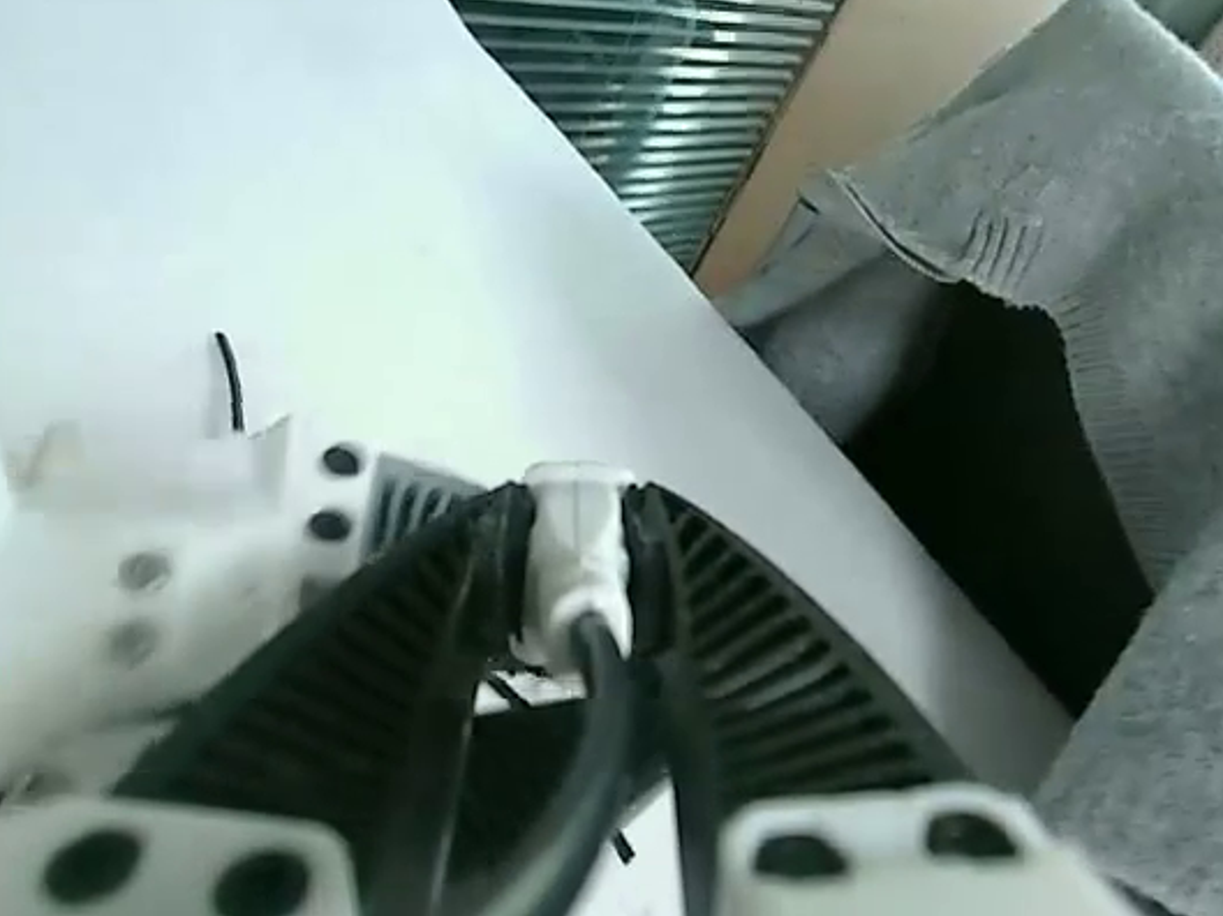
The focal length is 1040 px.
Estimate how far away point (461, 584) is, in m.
0.111
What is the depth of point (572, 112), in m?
1.106
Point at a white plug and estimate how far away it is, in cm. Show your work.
Pixel: (574, 558)
Edges: (525, 567), (628, 575)
Size in pixels = sqrt((628 - 525)^2 + (575 - 567)^2) = 103 px
Physical size ≈ 1.2 cm
Distance = focal length * physical size / size in pixels = 1040 * 1.2 / 103 = 12.1 cm
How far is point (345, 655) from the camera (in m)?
0.098
